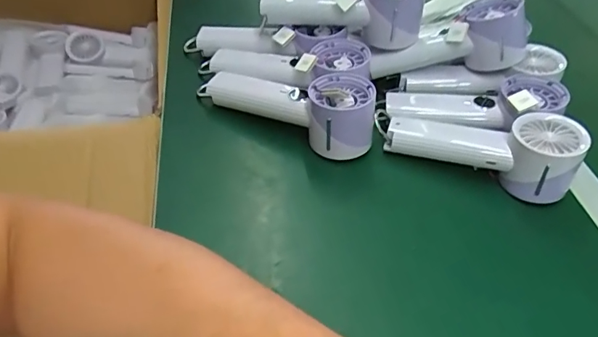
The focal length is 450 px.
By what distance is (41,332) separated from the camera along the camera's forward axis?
0.905 feet

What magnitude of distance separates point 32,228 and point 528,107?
42.4 cm

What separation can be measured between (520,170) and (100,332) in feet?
1.191

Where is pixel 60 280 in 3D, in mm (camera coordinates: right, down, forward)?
(-145, 68, 276)

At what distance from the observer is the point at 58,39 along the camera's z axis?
81.9cm

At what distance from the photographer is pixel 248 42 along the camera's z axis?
51.8 centimetres

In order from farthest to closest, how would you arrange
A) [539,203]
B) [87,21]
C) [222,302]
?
[87,21] > [539,203] > [222,302]

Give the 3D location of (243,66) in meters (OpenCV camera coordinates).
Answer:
(-0.061, -0.112, 0.500)

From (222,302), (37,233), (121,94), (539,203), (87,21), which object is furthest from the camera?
(87,21)

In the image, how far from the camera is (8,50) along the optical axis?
793 mm

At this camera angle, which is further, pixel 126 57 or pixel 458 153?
pixel 126 57

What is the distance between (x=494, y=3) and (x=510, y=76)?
0.082 metres

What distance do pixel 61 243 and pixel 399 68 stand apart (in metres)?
0.381

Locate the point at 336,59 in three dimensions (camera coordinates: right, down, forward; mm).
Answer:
(40, -115, 479)

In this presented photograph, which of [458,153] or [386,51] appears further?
[386,51]

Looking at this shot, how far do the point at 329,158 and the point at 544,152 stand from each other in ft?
0.619

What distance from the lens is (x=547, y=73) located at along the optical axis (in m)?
0.478

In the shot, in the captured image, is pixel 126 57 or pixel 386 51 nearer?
pixel 386 51

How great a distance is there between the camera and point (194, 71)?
530 mm

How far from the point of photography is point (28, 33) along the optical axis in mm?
797

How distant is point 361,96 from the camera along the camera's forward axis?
0.433 meters

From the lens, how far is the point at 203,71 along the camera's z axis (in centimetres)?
51.8

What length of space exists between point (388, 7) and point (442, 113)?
123mm
